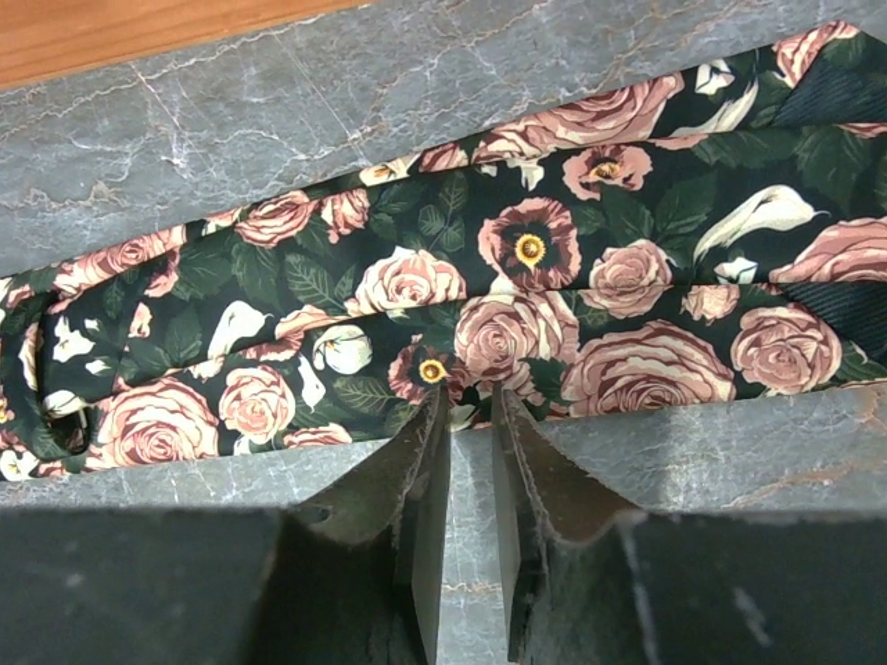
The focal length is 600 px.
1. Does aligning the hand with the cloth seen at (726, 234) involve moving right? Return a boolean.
True
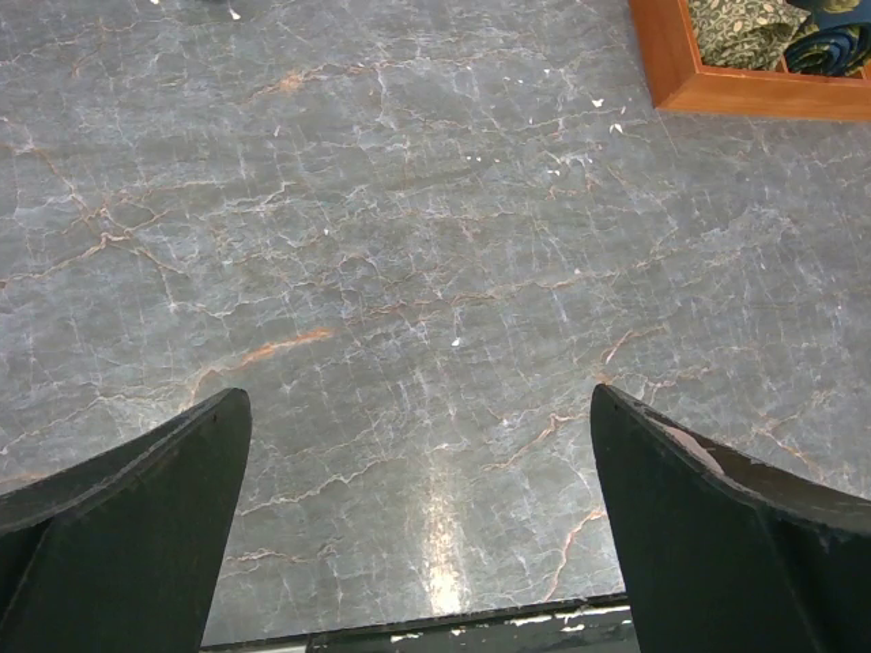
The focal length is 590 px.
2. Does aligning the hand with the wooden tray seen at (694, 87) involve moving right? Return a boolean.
True
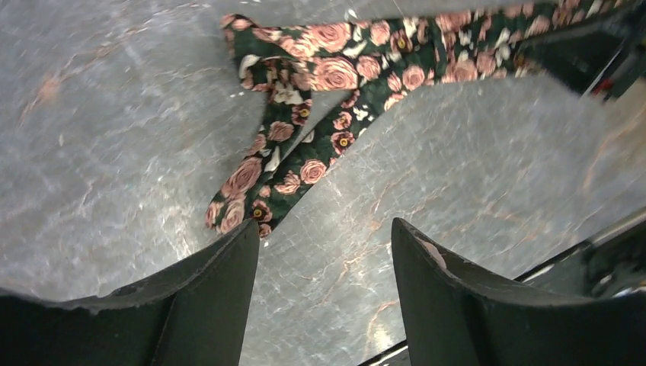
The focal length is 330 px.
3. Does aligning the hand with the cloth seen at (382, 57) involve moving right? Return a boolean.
True
